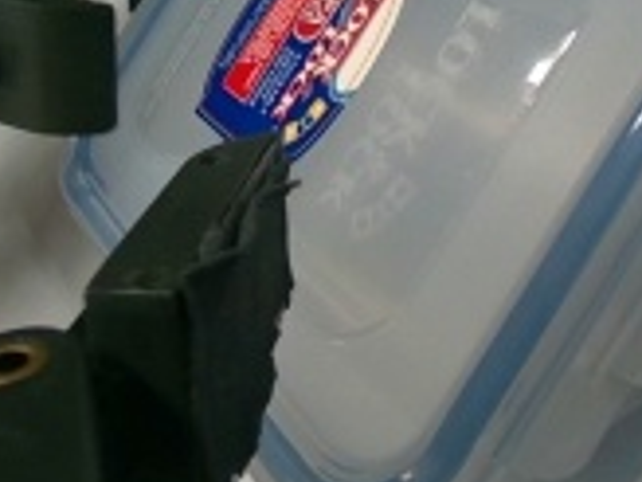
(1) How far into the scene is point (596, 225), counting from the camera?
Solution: around 8.4 centimeters
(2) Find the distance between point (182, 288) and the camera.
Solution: around 7.0 centimeters
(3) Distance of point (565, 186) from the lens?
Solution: around 8.7 centimeters
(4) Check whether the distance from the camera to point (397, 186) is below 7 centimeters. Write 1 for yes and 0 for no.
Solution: 0
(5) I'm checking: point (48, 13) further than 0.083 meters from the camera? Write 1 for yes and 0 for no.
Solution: 1
